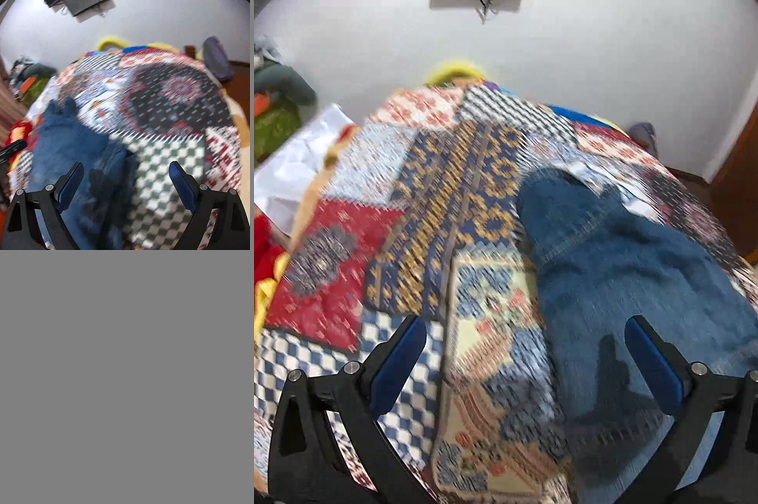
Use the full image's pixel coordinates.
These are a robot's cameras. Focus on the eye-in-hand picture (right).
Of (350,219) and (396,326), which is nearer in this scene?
(396,326)

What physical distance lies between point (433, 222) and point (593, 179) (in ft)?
0.693

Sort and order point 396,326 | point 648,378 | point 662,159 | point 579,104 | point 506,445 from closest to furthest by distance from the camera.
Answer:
point 648,378 → point 506,445 → point 396,326 → point 579,104 → point 662,159

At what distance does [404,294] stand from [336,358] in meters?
0.102

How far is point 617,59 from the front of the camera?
0.868 metres

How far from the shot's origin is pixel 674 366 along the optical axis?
62 millimetres

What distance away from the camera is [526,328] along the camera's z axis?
0.633 ft

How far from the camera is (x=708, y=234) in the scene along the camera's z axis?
1.002 feet

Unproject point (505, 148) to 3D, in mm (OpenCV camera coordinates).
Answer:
(-2, -165, 358)

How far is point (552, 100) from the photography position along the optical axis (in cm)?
111.0

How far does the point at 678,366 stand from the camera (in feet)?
0.201

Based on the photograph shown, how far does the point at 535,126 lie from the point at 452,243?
29.5cm

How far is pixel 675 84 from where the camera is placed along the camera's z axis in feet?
3.041

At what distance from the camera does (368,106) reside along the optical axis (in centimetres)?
97.6

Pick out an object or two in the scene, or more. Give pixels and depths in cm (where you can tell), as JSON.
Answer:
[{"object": "green bag", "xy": [257, 128]}, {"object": "patchwork bedspread", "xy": [454, 209], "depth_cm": 27.0}]

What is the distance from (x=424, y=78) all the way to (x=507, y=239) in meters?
1.195

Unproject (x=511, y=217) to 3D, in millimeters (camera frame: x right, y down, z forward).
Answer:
(6, -38, 255)

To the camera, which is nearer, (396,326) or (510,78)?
(396,326)
